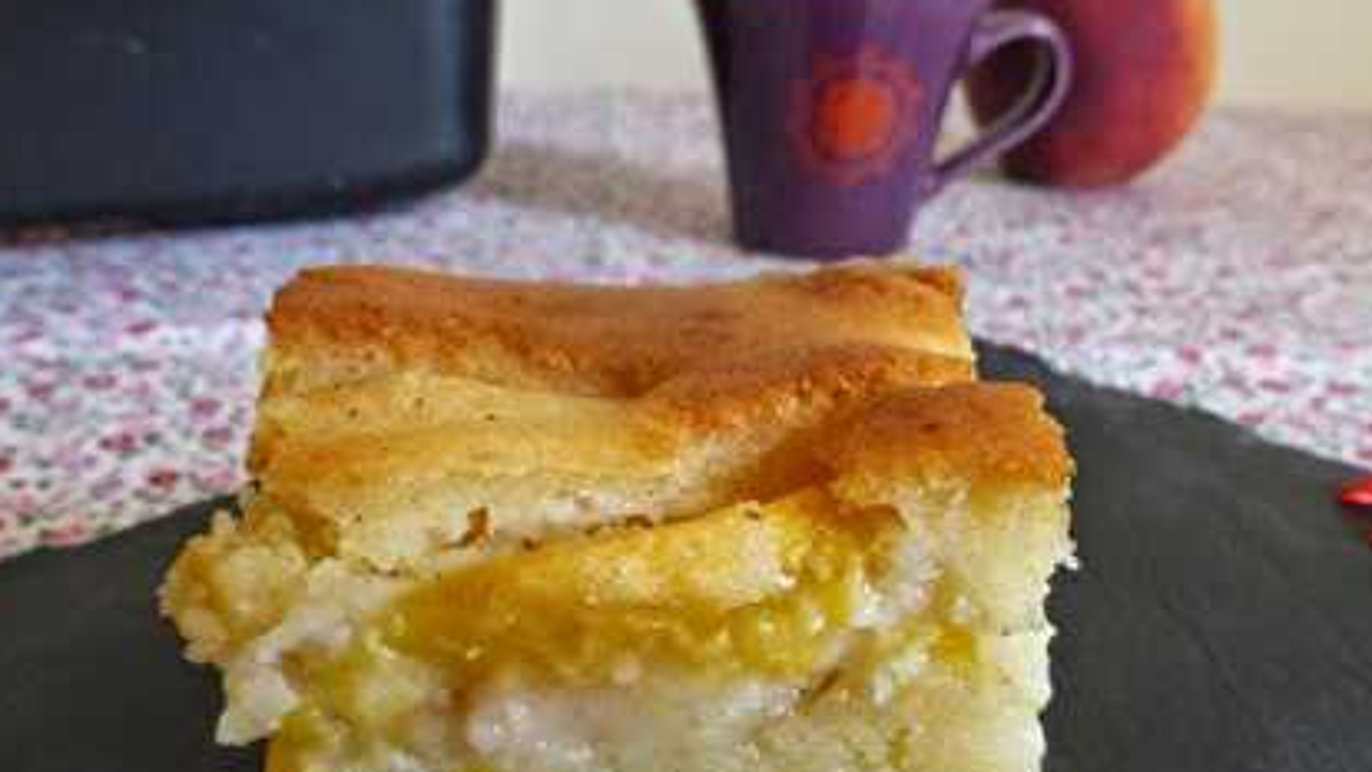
The depth of the mug handle is 28 in.
Along the camera's viewing axis, the purple ceramic mug is 25 in out.
The range from the camera to the whole peach is 29 in.
From the lens, the surface at <830, 299> is about 19 in away.
Seen from the camera, the surface at <207, 34> lies at a depth of 24 in.
The purple ceramic mug at <853, 91> and the mug handle at <1029, 101> are 3 in apart.
The distance between the lens and the surface at <1231, 545> is 20 in.
